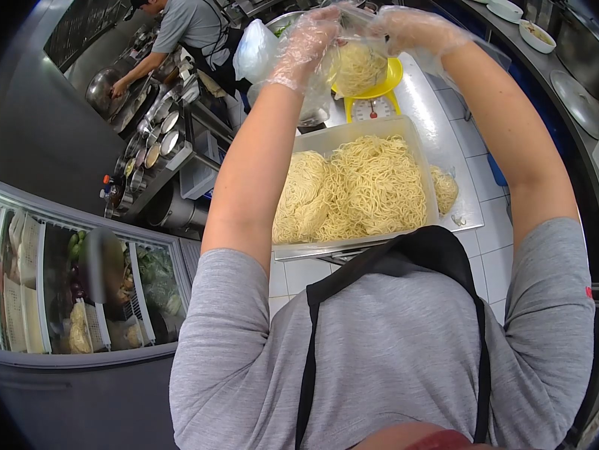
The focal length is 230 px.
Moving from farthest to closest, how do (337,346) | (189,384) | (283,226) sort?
(283,226)
(337,346)
(189,384)

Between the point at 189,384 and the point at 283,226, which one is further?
the point at 283,226

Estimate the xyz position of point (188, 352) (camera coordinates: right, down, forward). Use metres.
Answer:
(-0.088, 0.099, 0.145)

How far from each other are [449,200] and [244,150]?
39.5 centimetres

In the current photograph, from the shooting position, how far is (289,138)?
249mm

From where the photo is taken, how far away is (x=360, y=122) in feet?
1.520

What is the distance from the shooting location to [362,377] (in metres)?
0.148

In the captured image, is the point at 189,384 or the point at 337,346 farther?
the point at 337,346

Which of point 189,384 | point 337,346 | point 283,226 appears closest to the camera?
point 189,384

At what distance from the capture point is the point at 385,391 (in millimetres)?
124

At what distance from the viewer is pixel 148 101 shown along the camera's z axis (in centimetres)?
108.6

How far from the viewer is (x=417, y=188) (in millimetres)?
397

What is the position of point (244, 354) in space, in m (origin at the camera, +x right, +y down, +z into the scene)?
(-0.044, 0.101, 0.157)

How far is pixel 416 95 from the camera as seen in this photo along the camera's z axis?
1.627 feet

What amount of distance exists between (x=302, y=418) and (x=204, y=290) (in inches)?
5.15

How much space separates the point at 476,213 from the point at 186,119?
1127 mm

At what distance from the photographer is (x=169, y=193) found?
3.882 ft

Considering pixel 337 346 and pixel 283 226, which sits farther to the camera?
pixel 283 226

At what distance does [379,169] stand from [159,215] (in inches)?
51.12

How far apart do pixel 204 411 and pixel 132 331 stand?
1.044 metres

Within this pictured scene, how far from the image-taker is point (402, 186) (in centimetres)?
39.2

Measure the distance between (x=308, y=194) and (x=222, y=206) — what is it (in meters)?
0.264

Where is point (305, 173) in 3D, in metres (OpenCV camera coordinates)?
(0.012, -0.106, 0.465)
